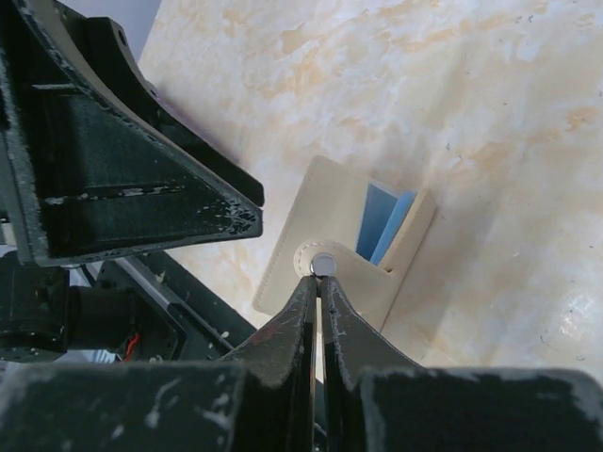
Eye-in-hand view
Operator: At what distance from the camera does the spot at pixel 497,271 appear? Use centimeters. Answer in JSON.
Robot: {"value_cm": 21.6}
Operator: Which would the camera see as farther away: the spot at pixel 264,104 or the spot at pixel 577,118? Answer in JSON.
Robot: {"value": "spot at pixel 264,104"}
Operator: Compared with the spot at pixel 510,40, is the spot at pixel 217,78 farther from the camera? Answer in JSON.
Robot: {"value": true}
